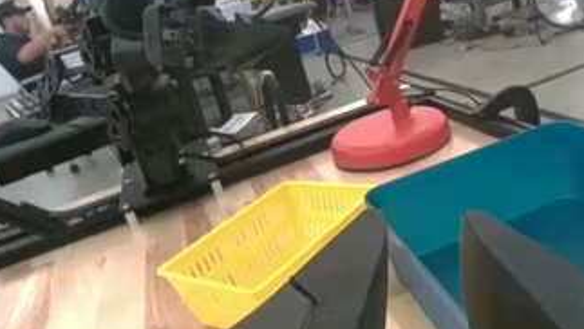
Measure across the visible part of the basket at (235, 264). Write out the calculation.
Actual span ≈ 16.5 cm
Opposite edges: (186, 302), (355, 184)
Apparent span = √((355 - 186)² + (302 - 184)²) = 206 px
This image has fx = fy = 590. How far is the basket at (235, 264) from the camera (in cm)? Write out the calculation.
Depth = focal length · actual span / apparent span = 590 · 16.5 / 206 = 47.3 cm
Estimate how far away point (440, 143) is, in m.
0.700
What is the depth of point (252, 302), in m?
0.403
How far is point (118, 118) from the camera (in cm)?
69.4
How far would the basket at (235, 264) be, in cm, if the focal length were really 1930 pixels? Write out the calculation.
Depth = focal length · actual span / apparent span = 1930 · 16.5 / 206 = 154.6 cm
